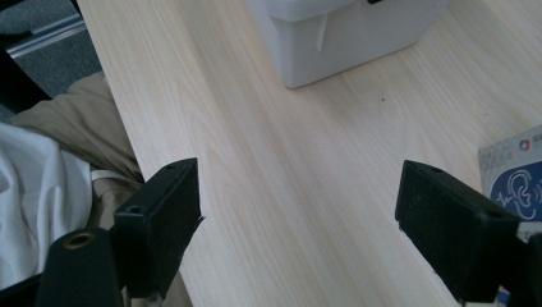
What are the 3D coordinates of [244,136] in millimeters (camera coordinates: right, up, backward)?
(-25, 17, -275)

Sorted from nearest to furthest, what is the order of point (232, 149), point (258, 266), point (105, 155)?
point (258, 266) < point (232, 149) < point (105, 155)

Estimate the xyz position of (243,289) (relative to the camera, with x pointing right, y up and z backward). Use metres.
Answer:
(-0.023, -0.118, -0.239)

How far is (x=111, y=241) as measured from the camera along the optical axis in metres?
0.063

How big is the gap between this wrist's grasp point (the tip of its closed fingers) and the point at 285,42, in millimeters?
124

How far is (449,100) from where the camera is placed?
10.80 inches

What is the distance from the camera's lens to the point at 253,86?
28.9 centimetres

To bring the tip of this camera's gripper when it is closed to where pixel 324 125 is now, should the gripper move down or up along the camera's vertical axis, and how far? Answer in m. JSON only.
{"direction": "up", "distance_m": 0.034}

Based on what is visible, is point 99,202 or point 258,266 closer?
point 258,266

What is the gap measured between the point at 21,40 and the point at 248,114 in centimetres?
134.9

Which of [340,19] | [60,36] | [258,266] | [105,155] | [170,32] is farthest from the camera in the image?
[60,36]

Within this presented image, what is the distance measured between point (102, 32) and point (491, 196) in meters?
0.428

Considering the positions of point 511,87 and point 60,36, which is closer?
point 511,87

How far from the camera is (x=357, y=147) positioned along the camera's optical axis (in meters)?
0.267

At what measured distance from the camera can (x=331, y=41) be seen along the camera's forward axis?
21.7cm

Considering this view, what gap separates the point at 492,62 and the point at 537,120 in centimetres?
7.1

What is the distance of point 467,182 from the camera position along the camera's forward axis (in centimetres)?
25.4

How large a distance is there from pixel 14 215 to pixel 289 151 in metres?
0.283

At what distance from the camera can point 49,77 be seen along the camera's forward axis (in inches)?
42.41

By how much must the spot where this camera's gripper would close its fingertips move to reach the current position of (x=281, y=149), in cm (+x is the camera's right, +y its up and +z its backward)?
(0.2, 1.1, -15.8)

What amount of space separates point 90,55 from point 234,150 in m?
1.132

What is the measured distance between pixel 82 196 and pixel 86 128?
0.316 ft

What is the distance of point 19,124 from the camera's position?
384mm

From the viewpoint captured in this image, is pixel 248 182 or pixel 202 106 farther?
pixel 202 106

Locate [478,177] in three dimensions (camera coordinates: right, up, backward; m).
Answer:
(0.192, -0.022, -0.255)

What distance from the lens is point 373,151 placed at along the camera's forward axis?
0.870 feet

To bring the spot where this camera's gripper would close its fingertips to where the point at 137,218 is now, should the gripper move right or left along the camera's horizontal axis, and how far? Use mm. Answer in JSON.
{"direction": "left", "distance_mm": 39}
